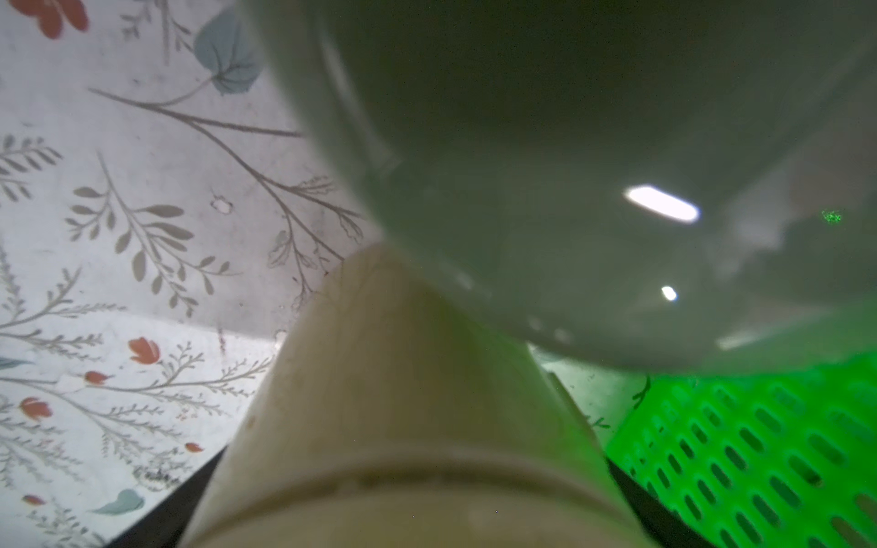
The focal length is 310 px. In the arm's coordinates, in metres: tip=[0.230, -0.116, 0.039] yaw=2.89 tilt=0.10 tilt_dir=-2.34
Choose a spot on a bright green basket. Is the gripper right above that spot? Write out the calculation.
Bright green basket: pixel (753, 453)
Where the gripper would land: (416, 369)
Error right in the picture: about 0.095 m
Error up in the picture: about 0.004 m
Picture right, in the arm's axes = (cos(yaw), sin(yaw)) = (cos(2.89), sin(2.89)) = (-0.969, 0.249)
Picture up, in the arm's axes = (-sin(yaw), cos(yaw)) = (-0.249, -0.969)
Move = error right * picture right + error up * picture up = 0.095 * (-0.969, 0.249) + 0.004 * (-0.249, -0.969) = (-0.093, 0.020) m
Target = tip + move = (0.230, -0.116) + (-0.093, 0.020) = (0.137, -0.096) m
Length of the move = sqrt((-0.093)^2 + 0.020^2) = 0.095 m
Lined up (within 0.02 m)? 0.095 >= 0.02, so no
